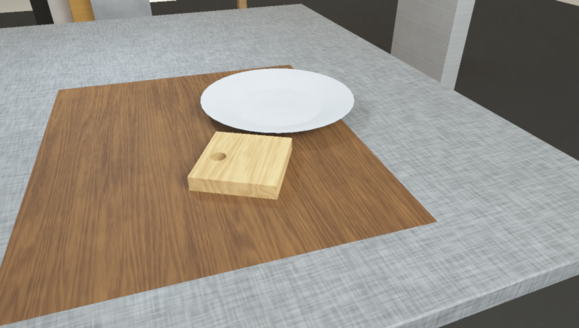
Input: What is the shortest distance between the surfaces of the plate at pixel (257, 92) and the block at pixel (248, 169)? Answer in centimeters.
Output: 0.6 cm
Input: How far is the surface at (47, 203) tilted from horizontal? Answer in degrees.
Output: 0 deg
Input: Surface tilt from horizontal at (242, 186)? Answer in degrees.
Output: 89 deg
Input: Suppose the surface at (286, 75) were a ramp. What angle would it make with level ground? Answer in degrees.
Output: 21 deg
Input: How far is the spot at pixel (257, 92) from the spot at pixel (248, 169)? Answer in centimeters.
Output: 27.1 cm
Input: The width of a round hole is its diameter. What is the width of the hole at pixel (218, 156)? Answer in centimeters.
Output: 2.1 cm
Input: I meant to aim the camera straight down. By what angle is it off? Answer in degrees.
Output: 57 deg
